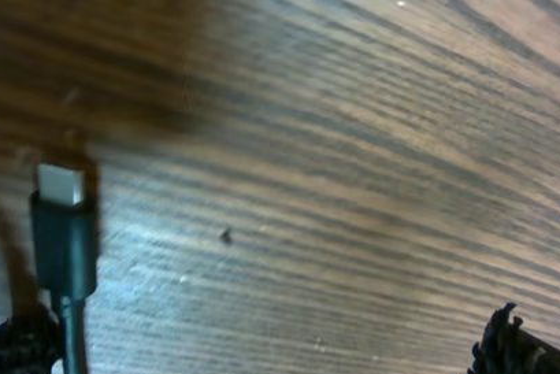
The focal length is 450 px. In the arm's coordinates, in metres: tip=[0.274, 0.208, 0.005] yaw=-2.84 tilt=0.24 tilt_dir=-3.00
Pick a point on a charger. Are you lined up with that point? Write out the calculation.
Charger: at (66, 250)
Where the gripper would land: (252, 301)
Offset right in the picture ≈ -0.038 m
Offset up in the picture ≈ 0.022 m
Picture right, in the arm's axes = (cos(yaw), sin(yaw)) = (cos(-2.84), sin(-2.84)) = (-0.955, -0.297)
Picture up, in the arm's axes = (-sin(yaw), cos(yaw)) = (0.297, -0.955)
Move = offset right × picture right + offset up × picture up = -0.038 × (-0.955, -0.297) + 0.022 × (0.297, -0.955) = (0.043, -0.010) m
Target = tip + move = (0.274, 0.208) + (0.043, -0.010) = (0.317, 0.198) m
Distance to move = √(0.043² + (-0.010)²) = 0.044 m
Lined up (within 0.02 m)? 0.044 ≥ 0.02, so no
